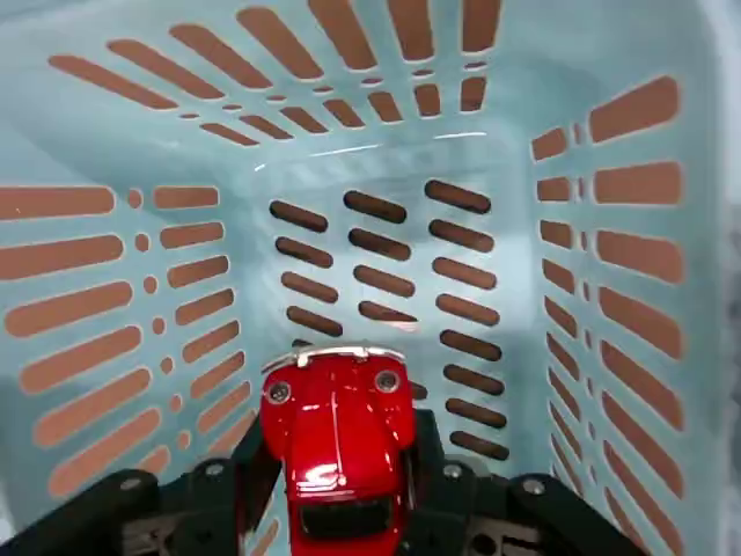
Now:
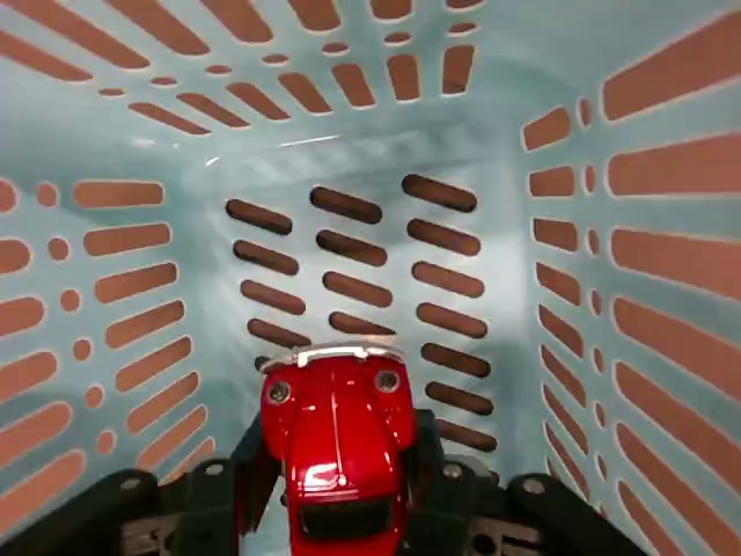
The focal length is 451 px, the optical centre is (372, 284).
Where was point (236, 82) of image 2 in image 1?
[289, 107]
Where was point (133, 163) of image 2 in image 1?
[196, 171]
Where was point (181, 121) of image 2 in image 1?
[239, 136]
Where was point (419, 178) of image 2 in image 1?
[440, 184]
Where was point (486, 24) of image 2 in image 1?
[497, 62]
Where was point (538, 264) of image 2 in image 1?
[544, 260]
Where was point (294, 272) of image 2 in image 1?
[328, 265]
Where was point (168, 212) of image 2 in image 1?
[222, 212]
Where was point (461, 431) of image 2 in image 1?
[475, 409]
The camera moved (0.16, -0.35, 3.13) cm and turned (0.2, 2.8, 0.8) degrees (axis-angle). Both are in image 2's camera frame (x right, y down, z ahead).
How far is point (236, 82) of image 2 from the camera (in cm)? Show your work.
Match in image 1: (289, 107)
Lens distortion: small
Corrected for the turn = (289, 107) rotated by (-0.2, -2.8, -0.8) degrees = (264, 108)
Shift in x = 264 - 236 = 28 px
Pixels from centre = 264 - 372 = -108 px
Depth = (focal length * move right - pixels from centre * move ahead) / shift = (451 * 0.16 - (-108) * 3.13) / 28 = (72.16 - (-338.04)) / 28 = 410.2 / 28 = 14.7 cm
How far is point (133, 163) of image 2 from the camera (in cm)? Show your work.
Match in image 1: (196, 171)
Lens distortion: small
Corrected for the turn = (196, 171) rotated by (-0.2, -2.8, -0.8) degrees = (169, 173)
Shift in x = 169 - 133 = 36 px
Pixels from centre = 169 - 372 = -203 px
Depth = (focal length * move right - pixels from centre * move ahead) / shift = (451 * 0.16 - (-203) * 3.13) / 36 = (72.16 - (-635.39)) / 36 = 707.55 / 36 = 19.7 cm
